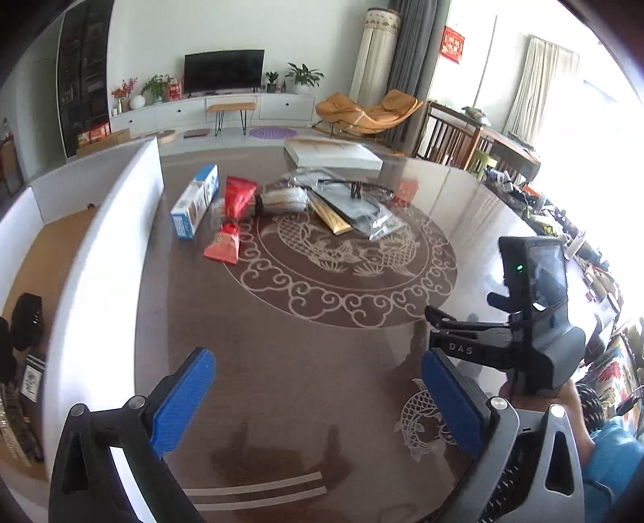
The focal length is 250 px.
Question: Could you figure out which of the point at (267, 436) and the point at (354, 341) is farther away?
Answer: point at (354, 341)

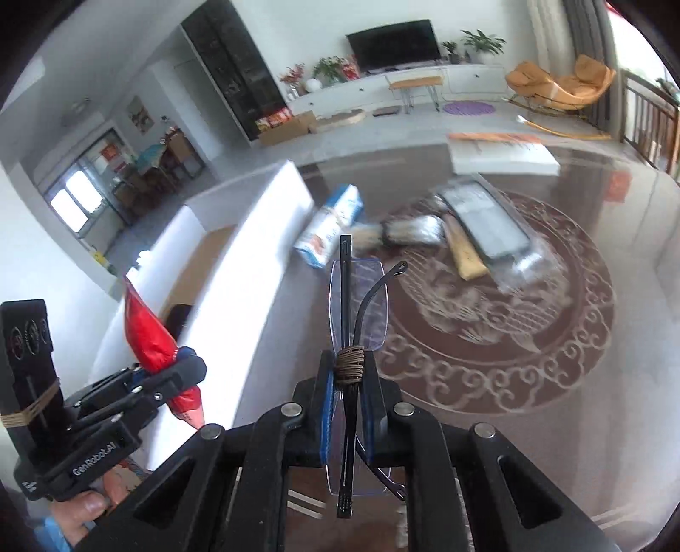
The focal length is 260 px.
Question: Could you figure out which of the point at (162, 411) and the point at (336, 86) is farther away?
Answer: point at (336, 86)

